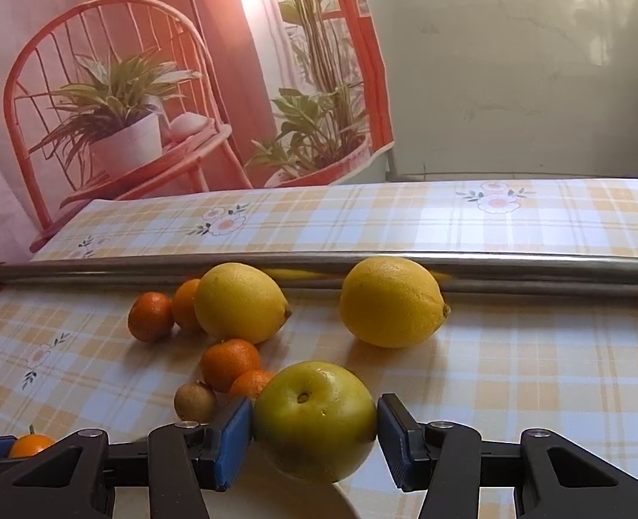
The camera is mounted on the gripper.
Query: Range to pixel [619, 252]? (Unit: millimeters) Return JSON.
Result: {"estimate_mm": 285}
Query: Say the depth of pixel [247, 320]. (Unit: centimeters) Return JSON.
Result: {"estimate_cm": 27.4}
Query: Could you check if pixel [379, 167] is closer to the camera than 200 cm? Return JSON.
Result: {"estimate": true}
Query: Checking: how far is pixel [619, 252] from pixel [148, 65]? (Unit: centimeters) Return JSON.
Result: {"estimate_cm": 77.5}
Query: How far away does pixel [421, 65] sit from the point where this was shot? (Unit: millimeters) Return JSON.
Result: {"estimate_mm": 1193}
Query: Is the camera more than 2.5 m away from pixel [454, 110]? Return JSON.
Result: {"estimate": false}
